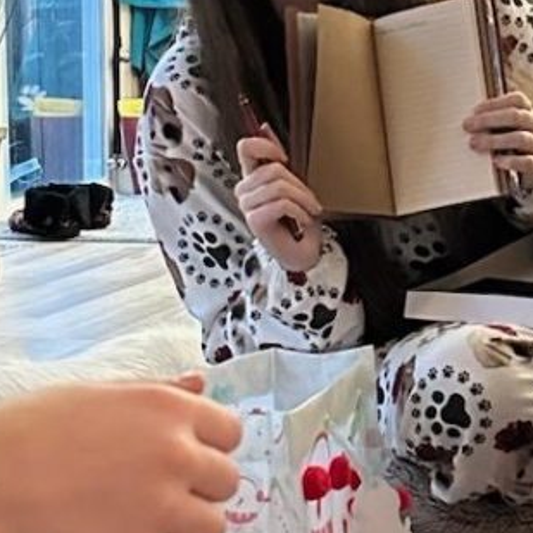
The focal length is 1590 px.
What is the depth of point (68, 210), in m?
3.86
